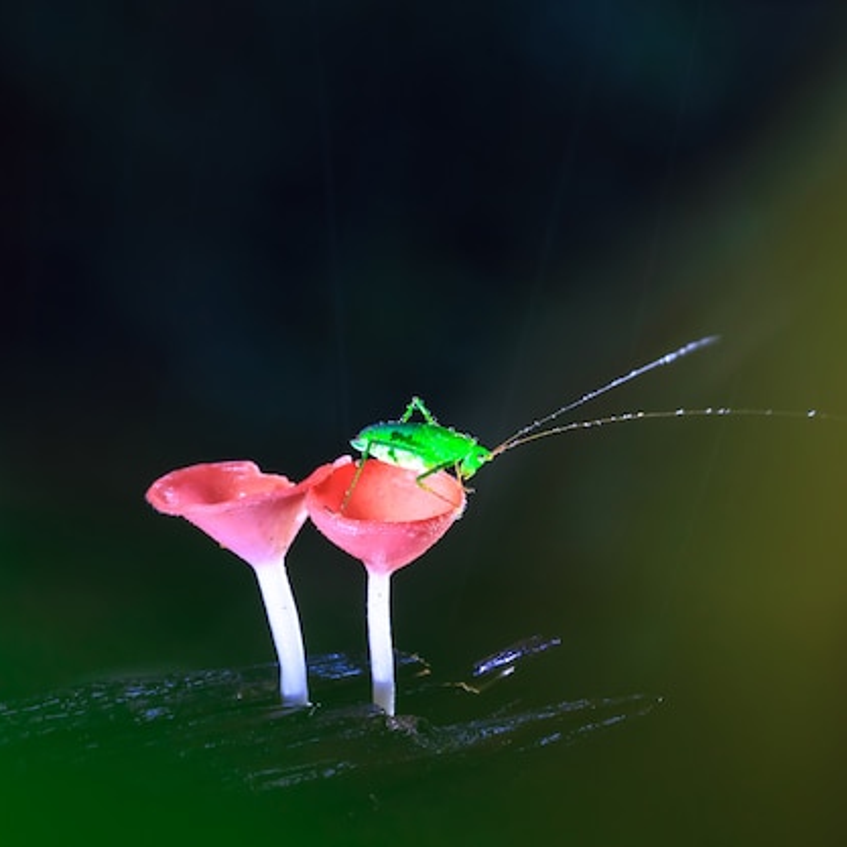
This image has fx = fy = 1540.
the pink mushroom @ (384, 539) real-world length:
3.3 cm
the white mushroom stem @ (285, 630) width, estimated:
0.4 cm
the green grasshopper @ (472, 453) max extent:
6.7 cm
the white mushroom stem @ (285, 630) camera depth:
22.2 cm
longest extent of the white mushroom stem @ (285, 630):
2.1 cm
approx. length of the pink mushroom cap @ (238, 504):
2.1 cm
the green grasshopper @ (472, 453) observed depth:
23.3 cm
